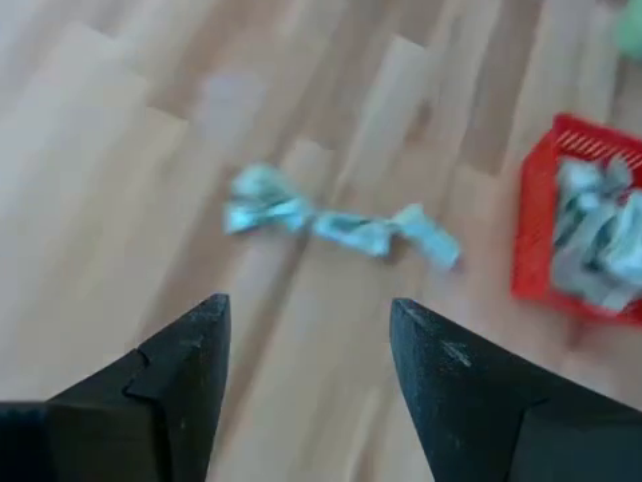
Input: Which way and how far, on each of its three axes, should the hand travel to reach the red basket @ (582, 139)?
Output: Right: 235 mm; up: 17 mm; forward: 258 mm.
